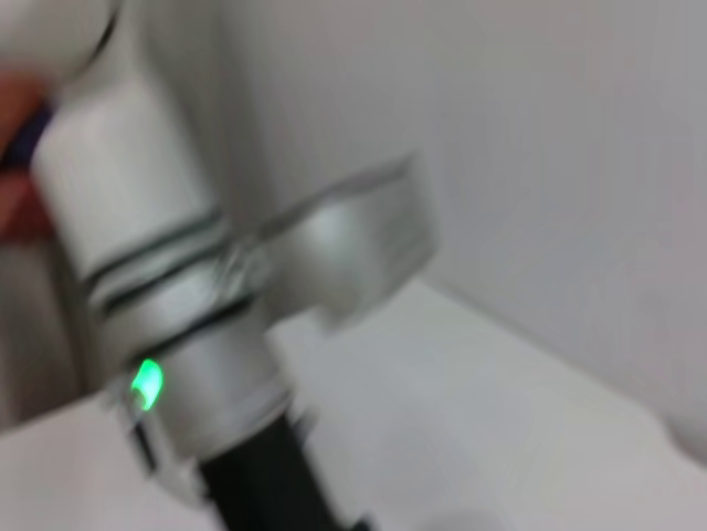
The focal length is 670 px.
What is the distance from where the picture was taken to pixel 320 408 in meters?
0.634

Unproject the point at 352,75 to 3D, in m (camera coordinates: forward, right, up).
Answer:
(0.824, -0.010, 0.235)

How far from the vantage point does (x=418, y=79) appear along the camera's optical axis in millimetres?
712

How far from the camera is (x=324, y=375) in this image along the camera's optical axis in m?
0.683

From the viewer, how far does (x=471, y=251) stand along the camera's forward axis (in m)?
0.733

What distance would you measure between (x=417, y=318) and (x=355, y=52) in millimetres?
325

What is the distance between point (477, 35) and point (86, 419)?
21.13 inches

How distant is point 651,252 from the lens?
52.9 cm

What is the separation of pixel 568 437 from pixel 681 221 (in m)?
0.193

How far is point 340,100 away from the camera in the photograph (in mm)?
868

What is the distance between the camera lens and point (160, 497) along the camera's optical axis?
564 millimetres

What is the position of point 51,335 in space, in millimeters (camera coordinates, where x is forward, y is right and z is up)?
(952, -437, -97)

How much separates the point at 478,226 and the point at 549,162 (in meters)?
0.133

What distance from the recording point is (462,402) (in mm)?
613

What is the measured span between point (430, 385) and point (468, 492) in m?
0.146

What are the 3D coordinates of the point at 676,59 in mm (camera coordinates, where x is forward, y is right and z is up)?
(458, 214, 141)

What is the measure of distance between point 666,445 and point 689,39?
304 millimetres

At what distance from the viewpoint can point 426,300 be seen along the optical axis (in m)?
0.797
